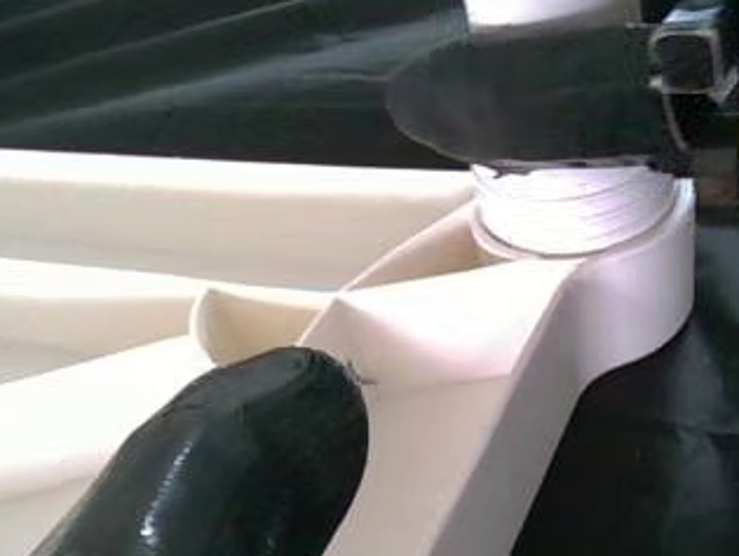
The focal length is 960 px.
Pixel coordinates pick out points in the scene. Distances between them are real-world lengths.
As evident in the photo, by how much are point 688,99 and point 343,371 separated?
0.096 m

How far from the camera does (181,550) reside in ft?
0.217

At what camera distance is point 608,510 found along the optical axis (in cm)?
19.4

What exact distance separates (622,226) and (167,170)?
0.139 meters

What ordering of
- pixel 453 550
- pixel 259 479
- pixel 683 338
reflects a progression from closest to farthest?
pixel 259 479 → pixel 453 550 → pixel 683 338

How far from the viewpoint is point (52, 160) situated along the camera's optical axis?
1.002 feet

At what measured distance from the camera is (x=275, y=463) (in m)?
0.079

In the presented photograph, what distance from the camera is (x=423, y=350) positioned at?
0.695 feet

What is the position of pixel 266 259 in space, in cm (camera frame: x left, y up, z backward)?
(2.8, 0.5, -26.7)

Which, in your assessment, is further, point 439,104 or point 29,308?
point 29,308

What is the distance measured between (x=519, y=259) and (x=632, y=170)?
3.3 centimetres

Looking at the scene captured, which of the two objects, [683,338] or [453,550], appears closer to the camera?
[453,550]

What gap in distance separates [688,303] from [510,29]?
8.6cm

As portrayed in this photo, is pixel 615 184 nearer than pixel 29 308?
Yes

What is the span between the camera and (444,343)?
210 mm

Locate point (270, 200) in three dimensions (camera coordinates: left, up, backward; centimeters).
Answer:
(2.6, 2.0, -26.3)

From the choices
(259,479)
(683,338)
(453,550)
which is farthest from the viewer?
(683,338)

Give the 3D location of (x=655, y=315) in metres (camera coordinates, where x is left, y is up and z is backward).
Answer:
(-0.067, -0.009, -0.218)

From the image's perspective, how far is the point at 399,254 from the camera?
0.225 meters

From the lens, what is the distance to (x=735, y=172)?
0.535 ft

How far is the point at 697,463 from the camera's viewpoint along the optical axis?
19.7 cm

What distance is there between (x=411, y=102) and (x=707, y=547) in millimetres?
110

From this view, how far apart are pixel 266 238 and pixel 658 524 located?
132 millimetres
